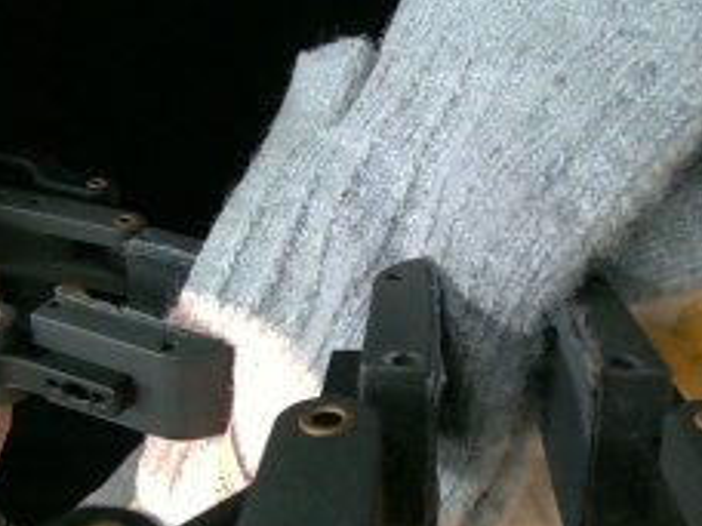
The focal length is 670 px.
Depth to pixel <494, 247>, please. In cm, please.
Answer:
9.4 cm
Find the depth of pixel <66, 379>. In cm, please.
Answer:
13.7 cm
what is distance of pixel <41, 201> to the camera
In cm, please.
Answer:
18.1 cm
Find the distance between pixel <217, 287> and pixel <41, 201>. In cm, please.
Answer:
6.8 cm
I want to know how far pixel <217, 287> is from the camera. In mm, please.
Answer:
143 mm
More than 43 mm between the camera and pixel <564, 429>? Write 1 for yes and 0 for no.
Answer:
1
